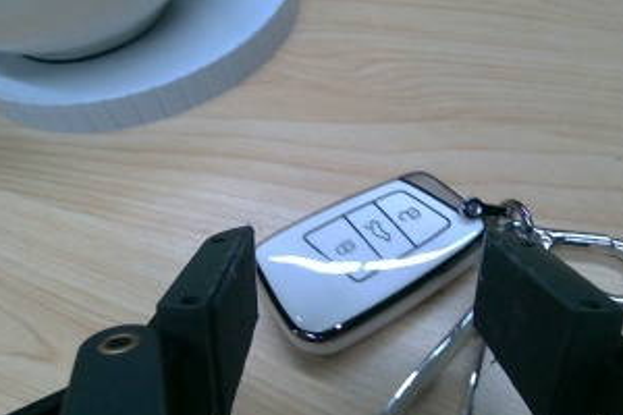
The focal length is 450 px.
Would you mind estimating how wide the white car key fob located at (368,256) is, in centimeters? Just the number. 3.9
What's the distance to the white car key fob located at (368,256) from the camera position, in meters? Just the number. 0.129
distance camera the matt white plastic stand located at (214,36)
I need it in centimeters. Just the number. 19.6
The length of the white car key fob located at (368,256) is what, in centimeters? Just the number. 6.0
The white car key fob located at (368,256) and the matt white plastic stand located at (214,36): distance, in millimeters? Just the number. 131
